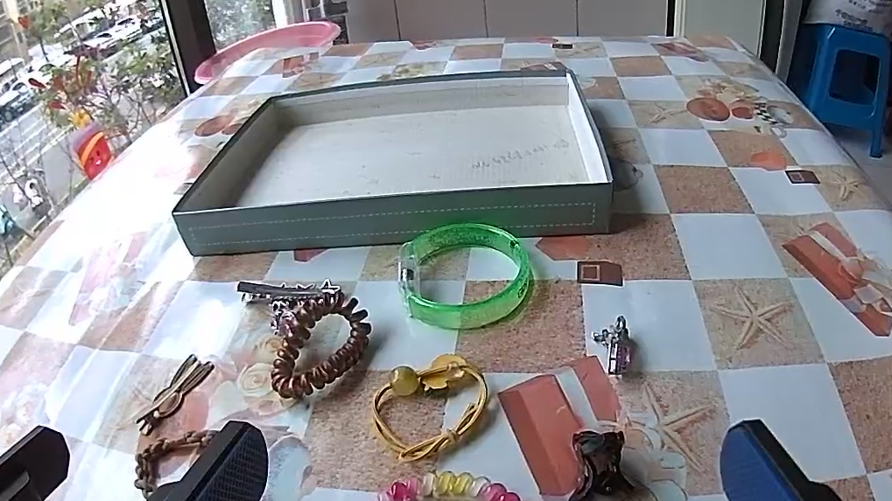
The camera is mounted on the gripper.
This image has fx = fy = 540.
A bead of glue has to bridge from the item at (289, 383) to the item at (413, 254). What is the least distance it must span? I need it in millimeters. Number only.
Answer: 22
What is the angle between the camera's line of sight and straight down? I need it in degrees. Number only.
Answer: 53
